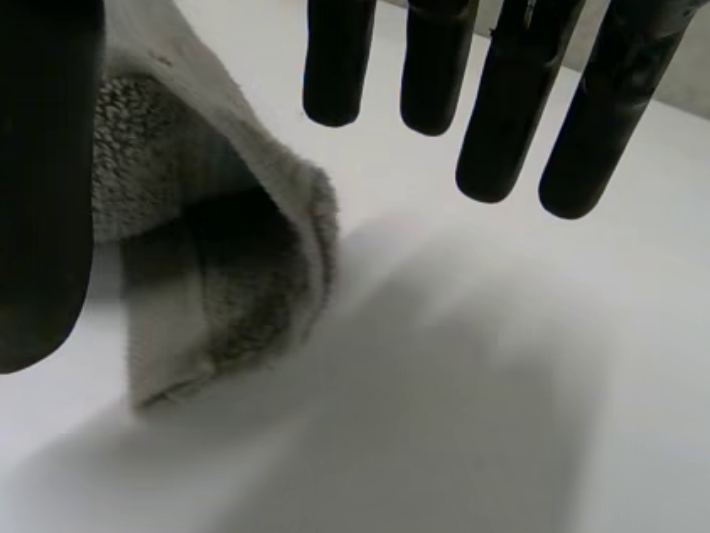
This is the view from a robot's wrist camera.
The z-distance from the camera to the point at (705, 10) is 21.9 inches.
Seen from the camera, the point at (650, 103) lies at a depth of 22.6 inches.
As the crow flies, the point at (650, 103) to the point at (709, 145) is 3.4 inches.
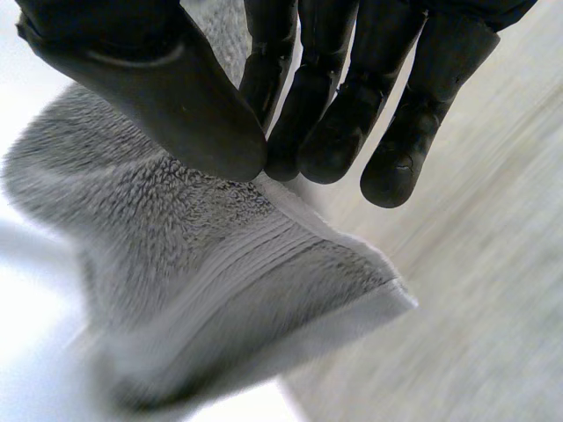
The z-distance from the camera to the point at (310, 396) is 23.3 inches.
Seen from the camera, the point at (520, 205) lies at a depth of 20.9 inches.
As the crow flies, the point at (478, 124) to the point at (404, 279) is 11.7 inches.
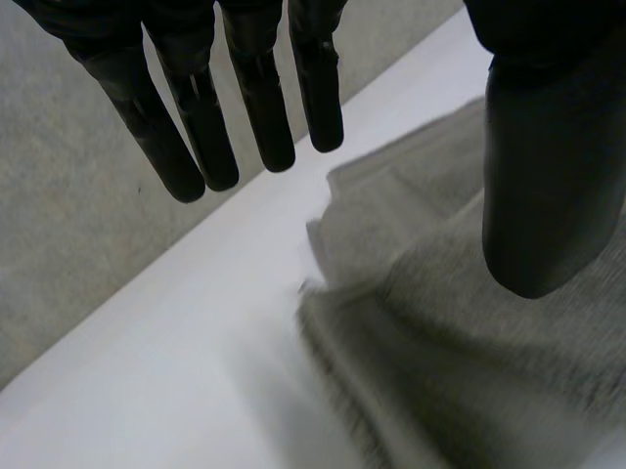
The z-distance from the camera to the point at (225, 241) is 20.4 inches.
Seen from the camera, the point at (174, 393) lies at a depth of 12.7 inches.
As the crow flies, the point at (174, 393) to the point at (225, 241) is 9.2 inches.
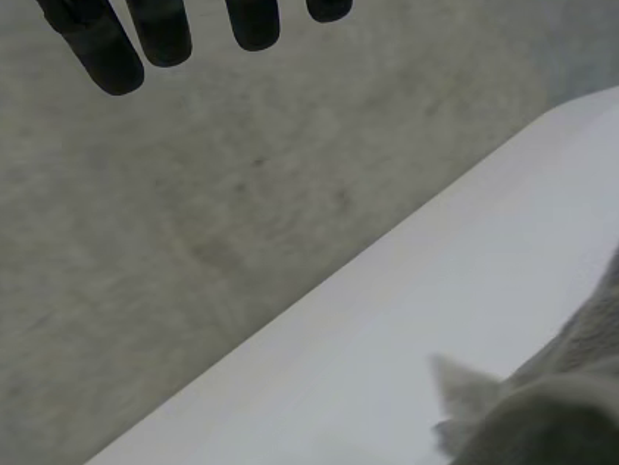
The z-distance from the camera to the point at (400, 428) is 14.1 inches.
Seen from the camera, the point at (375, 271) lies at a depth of 26.0 inches.
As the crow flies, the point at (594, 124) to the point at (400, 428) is 21.4 inches.
